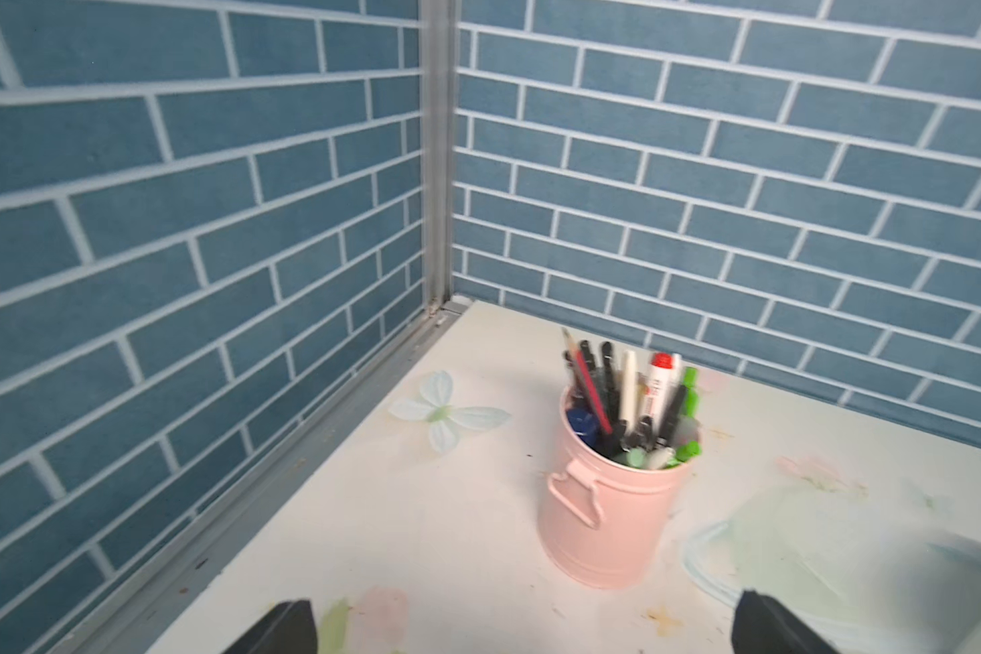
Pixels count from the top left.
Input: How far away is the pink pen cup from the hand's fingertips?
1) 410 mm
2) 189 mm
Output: 2
